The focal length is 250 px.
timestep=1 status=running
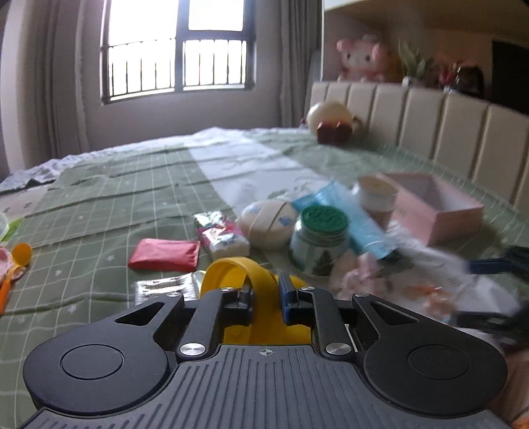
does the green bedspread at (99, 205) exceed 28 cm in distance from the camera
Yep
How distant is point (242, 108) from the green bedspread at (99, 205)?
185.3 cm
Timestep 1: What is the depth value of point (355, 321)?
8.7 cm
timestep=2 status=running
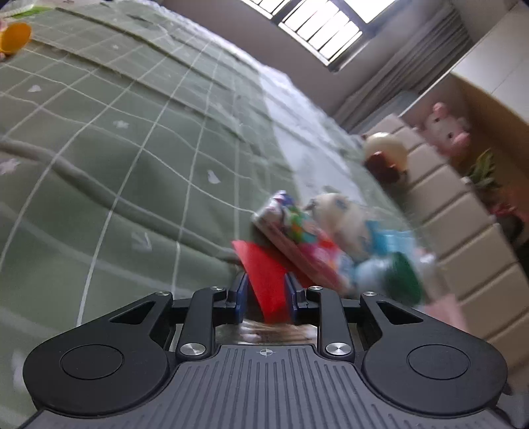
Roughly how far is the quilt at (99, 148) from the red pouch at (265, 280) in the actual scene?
15.5 cm
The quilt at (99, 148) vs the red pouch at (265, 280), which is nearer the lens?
The quilt
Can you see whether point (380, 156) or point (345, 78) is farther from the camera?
Point (345, 78)
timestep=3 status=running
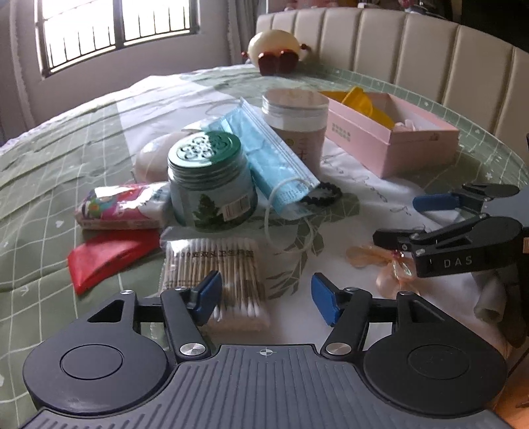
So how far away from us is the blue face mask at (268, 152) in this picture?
23.9 cm
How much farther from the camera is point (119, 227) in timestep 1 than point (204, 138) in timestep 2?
14.9 cm
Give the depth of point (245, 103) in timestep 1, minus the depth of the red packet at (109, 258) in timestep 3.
186.3 cm
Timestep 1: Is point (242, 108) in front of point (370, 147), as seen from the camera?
Nope
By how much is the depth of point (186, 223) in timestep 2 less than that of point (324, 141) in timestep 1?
87.4 cm
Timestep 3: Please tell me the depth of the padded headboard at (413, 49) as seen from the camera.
53.4 cm
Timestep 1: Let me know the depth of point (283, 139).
110.4 cm
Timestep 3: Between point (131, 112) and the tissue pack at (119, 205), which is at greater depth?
Point (131, 112)
